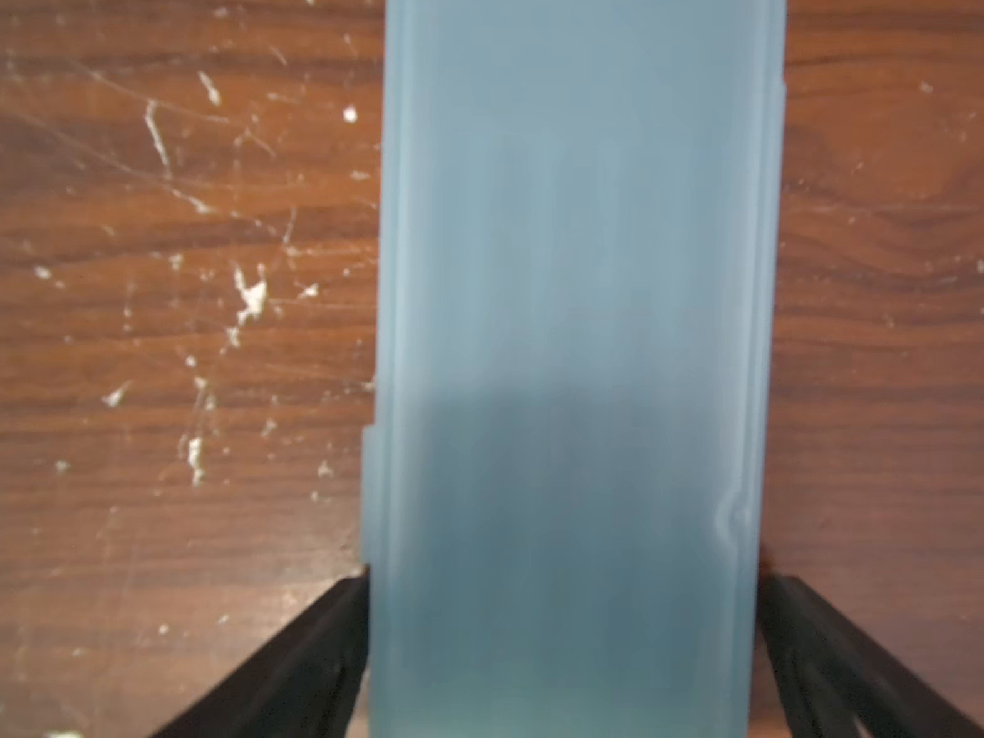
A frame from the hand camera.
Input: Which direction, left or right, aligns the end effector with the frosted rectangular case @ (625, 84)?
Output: Looks like right.
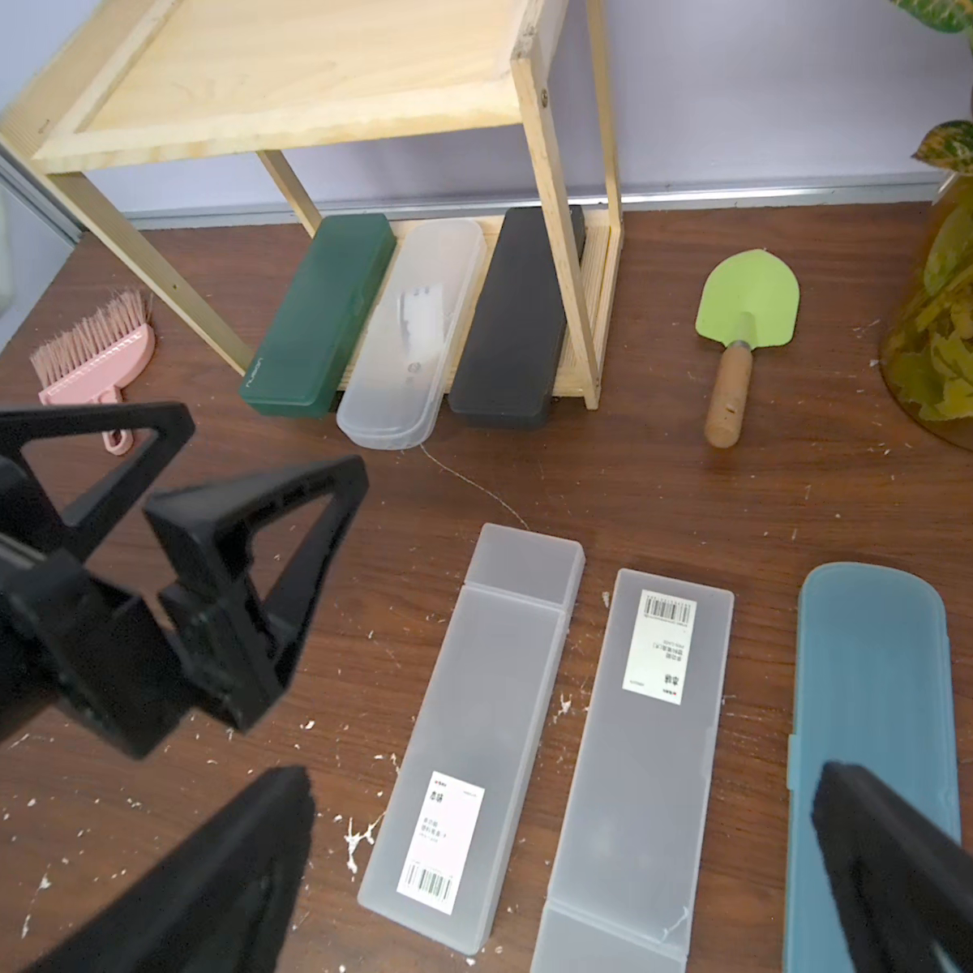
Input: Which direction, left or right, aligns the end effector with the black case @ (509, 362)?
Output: Looks like left.
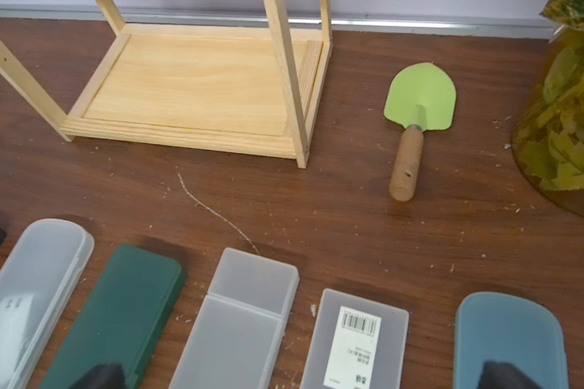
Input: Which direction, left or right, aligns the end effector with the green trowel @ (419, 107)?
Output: Looks like right.
